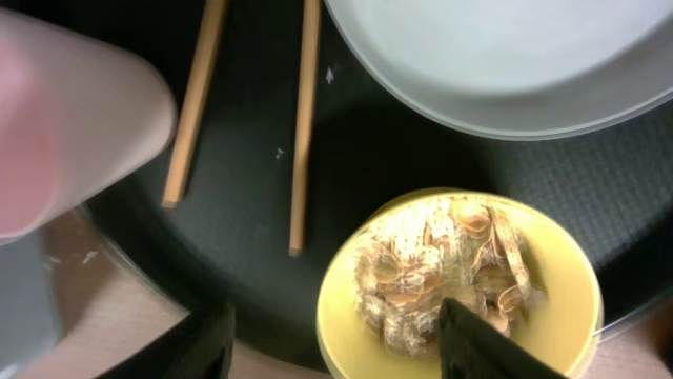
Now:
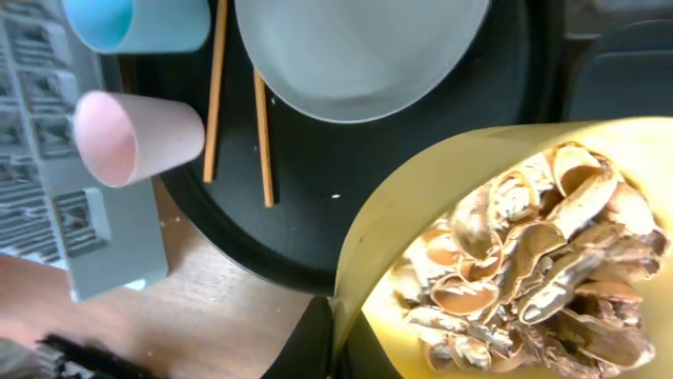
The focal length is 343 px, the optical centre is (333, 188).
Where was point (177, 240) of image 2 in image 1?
[88, 287]
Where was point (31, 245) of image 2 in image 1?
out of view
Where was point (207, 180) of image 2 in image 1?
[170, 202]
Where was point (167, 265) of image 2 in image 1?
[59, 327]
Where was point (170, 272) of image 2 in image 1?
[66, 336]
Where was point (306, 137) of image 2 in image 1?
[383, 144]
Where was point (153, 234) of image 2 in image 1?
[35, 282]
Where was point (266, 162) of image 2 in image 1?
[301, 178]
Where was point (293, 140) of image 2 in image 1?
[358, 147]
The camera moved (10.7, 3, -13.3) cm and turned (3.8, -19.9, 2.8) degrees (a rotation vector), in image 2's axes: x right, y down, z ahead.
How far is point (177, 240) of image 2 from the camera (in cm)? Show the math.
Same point in image 1: (88, 287)
Lens distortion: small
Corrected for the turn = (88, 287) rotated by (-3.8, 19.9, -2.8) degrees = (239, 302)
Disparity in x = 239 - 177 = 62 px
Pixels from centre = 239 - 333 = -94 px
Depth = (focal length * move right - pixels from centre * move ahead) / disparity = (343 * 10.7 - (-94) * (-13.3)) / 62 = (3670.1 - 1250.2) / 62 = 2419.9 / 62 = 39.0 cm
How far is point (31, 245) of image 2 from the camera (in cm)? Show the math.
Same point in image 1: out of view, so can't triangulate
Estimated depth ≈ 35.1 cm
